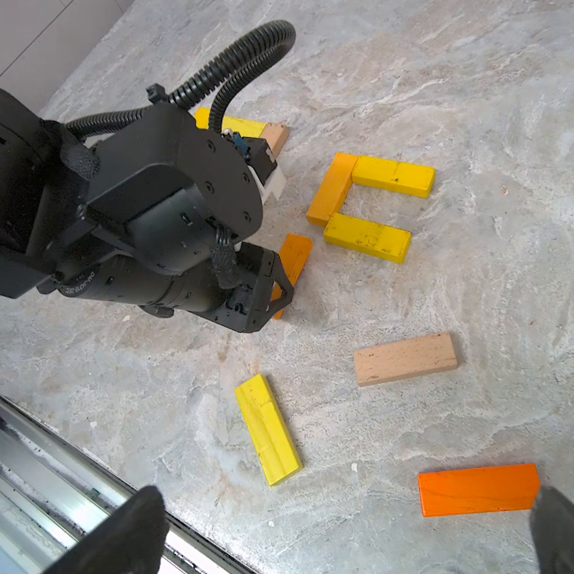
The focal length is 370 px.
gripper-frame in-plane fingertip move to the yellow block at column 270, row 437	left: 6 cm, then down: 17 cm
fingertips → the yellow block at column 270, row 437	25 cm
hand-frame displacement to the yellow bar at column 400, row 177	right: 6 cm, then up: 1 cm, then forward: 36 cm
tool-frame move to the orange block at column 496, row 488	right: 12 cm, then down: 17 cm, then forward: 13 cm
